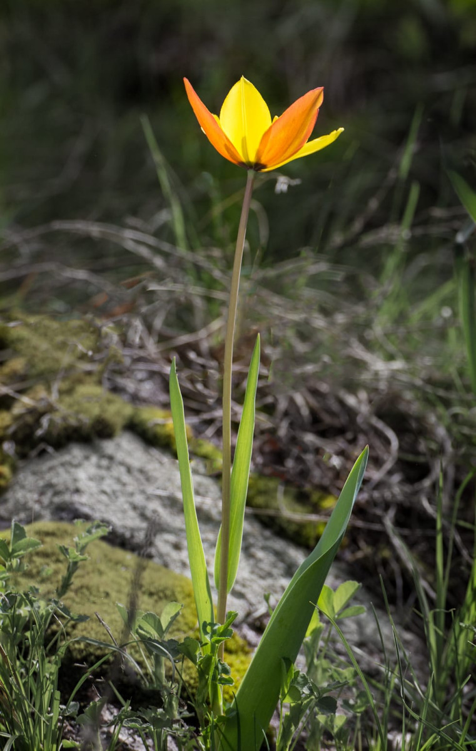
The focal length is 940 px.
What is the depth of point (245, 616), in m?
0.513
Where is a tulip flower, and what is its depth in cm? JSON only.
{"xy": [259, 128], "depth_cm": 38.5}
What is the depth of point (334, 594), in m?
0.427
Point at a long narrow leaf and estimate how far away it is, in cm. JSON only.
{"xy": [189, 510], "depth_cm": 40.0}
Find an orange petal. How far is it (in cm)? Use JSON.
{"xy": [212, 127], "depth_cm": 36.7}
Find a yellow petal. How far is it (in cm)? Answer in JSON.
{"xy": [244, 119], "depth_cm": 38.4}
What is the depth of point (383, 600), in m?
0.571
